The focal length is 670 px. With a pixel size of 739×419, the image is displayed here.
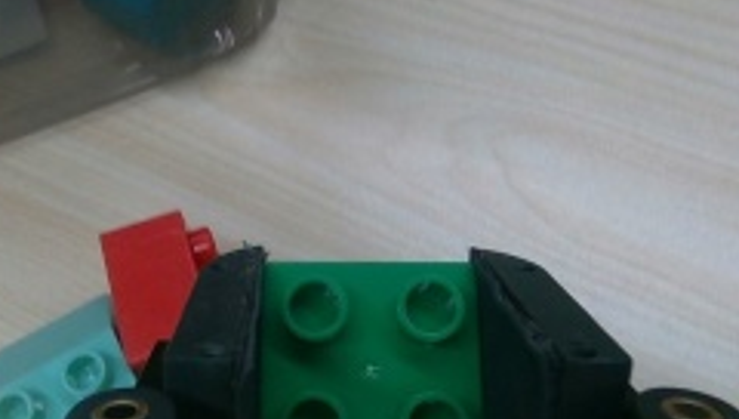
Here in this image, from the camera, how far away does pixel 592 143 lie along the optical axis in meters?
0.19

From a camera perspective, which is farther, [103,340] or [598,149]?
[598,149]

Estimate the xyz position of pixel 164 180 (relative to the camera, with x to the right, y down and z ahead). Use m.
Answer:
(-0.058, -0.008, 0.187)

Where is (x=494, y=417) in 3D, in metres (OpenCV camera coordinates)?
(0.016, 0.027, 0.088)

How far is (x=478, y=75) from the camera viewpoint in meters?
0.20

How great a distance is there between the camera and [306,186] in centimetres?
18.6

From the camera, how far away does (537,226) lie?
18.2cm

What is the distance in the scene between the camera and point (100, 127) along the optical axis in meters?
0.19

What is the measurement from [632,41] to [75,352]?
0.18 m

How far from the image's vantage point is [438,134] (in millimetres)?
194

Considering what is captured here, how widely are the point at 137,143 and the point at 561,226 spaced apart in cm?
12.1

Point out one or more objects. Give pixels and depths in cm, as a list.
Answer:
- pale teal brick (47, 386): 13.1 cm
- red brick (155, 272): 14.1 cm

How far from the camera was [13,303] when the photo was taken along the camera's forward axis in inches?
6.69

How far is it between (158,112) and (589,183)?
0.12 meters

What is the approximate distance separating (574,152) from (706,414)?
0.13m

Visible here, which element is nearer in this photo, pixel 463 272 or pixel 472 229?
pixel 463 272

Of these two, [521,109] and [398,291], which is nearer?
[398,291]

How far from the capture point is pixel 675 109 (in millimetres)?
198
